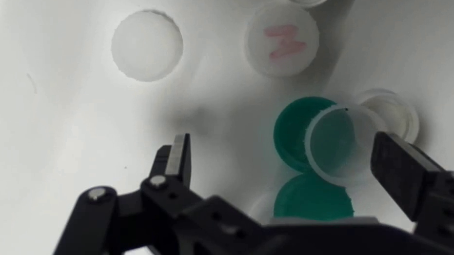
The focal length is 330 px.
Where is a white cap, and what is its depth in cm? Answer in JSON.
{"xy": [281, 32], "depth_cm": 17.6}
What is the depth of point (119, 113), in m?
0.20
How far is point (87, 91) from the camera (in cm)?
20.3
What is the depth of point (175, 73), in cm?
19.4
